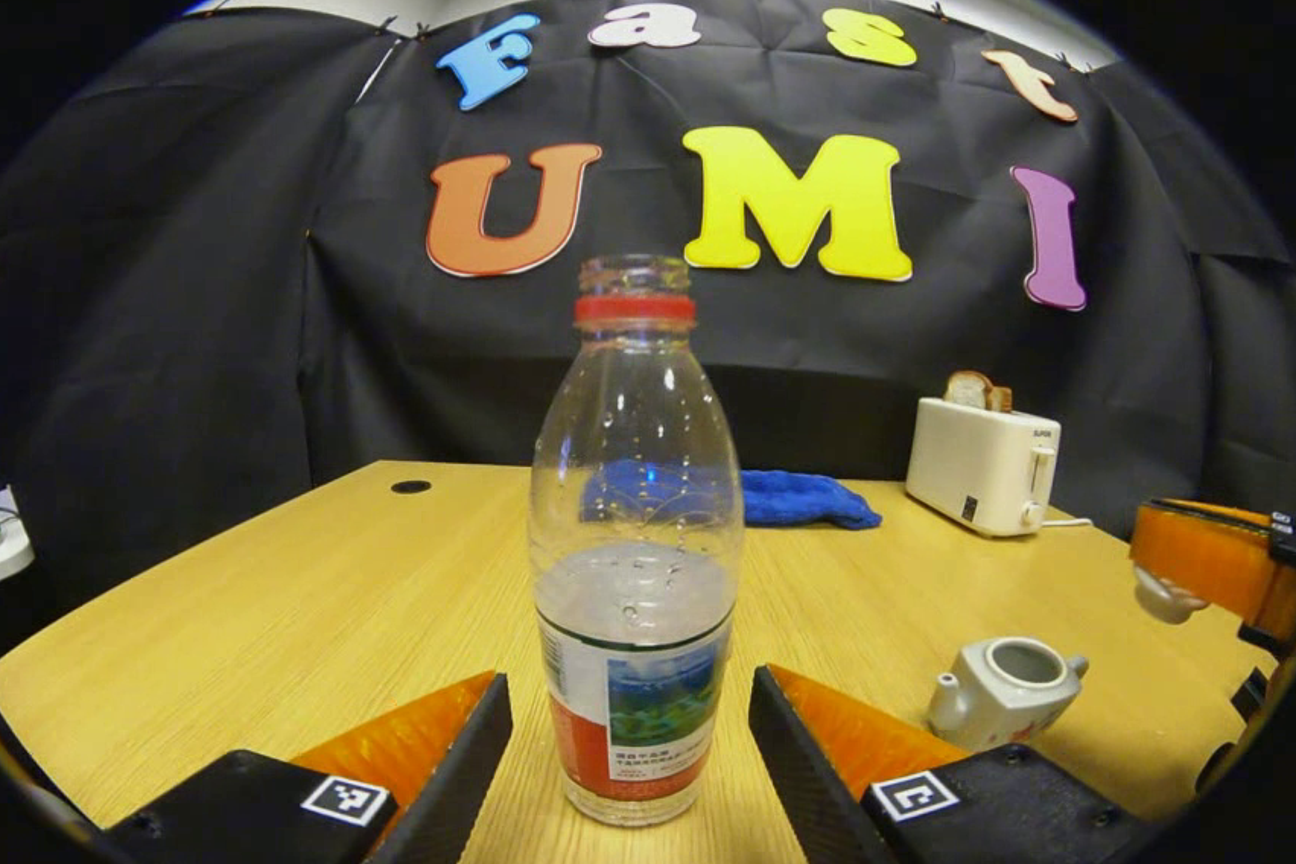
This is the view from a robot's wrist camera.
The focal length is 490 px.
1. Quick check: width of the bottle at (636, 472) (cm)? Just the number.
5.0
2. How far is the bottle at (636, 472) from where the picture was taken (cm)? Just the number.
10.3
